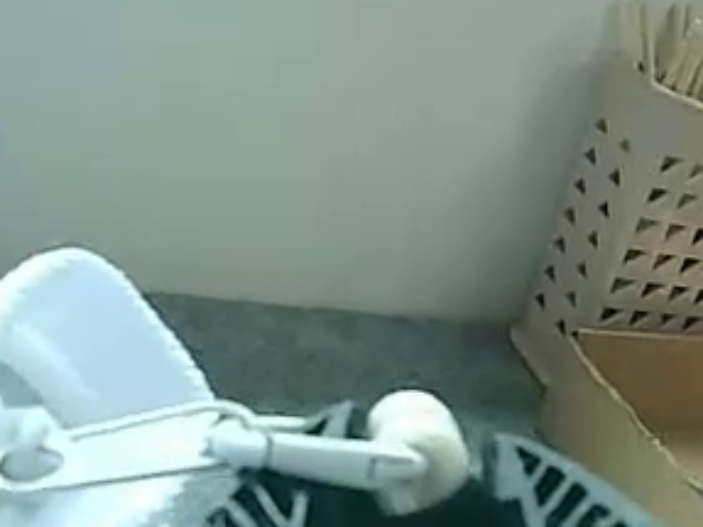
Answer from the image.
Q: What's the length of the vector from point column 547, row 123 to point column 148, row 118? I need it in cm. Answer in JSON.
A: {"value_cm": 18.0}
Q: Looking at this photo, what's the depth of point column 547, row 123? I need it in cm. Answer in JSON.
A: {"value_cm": 51.3}
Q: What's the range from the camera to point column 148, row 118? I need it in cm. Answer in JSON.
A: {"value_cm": 47.0}
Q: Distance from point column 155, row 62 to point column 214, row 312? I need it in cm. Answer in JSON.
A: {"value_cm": 12.0}
